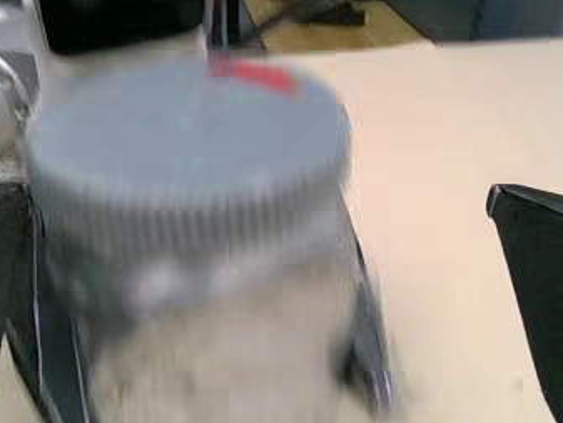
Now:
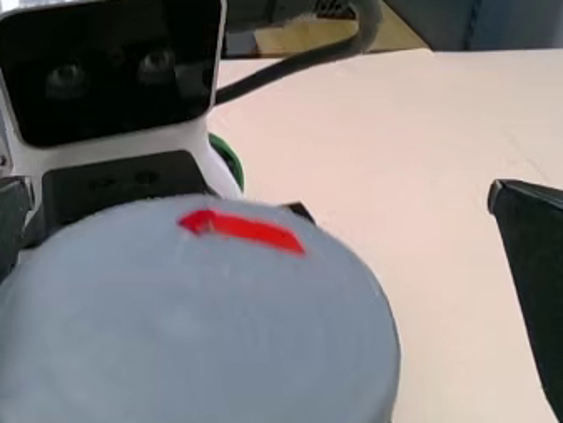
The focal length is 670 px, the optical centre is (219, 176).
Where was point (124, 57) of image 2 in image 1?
out of view
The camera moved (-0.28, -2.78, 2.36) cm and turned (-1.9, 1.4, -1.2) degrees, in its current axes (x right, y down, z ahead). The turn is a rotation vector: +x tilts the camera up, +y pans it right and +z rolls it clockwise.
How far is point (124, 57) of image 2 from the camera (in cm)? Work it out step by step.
Match in image 1: out of view, so can't triangulate
Depth ≈ 12.5 cm
